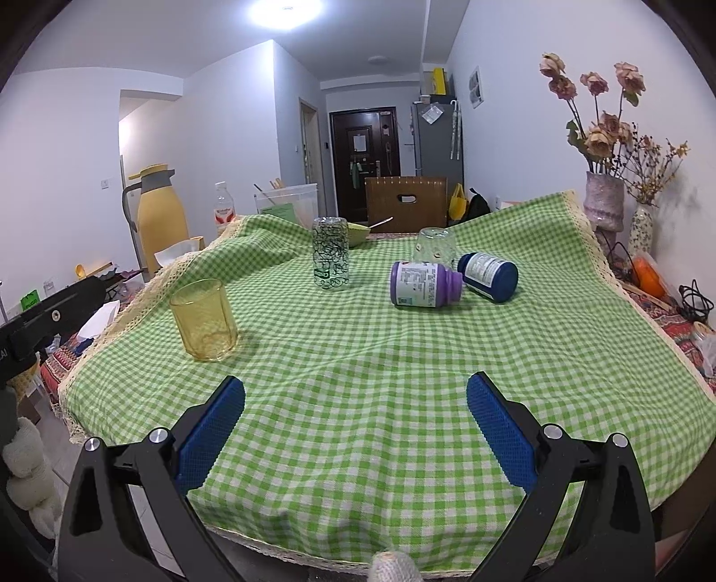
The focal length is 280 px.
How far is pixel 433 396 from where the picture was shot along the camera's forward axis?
23.9 centimetres

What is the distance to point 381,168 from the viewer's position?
178.94 inches

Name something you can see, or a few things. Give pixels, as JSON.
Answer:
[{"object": "clear glass", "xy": [434, 244]}]

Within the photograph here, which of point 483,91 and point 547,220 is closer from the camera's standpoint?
point 547,220

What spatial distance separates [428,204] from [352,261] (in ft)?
2.593

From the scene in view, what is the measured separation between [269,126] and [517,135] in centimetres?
241.1

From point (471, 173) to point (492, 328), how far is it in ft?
8.940

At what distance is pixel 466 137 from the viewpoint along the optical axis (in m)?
2.467

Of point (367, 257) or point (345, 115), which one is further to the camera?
point (345, 115)

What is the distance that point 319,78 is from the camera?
3522 millimetres

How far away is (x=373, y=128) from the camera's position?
425.4 cm

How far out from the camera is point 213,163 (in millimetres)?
2657

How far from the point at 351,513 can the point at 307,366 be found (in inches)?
6.99

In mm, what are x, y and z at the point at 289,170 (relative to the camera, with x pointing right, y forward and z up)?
(-776, 2924, 1475)

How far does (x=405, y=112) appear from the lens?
402.4cm

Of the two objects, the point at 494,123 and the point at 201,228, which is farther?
the point at 201,228

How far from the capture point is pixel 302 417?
22.7 centimetres

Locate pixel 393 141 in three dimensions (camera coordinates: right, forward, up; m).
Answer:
(0.654, 4.309, 2.751)
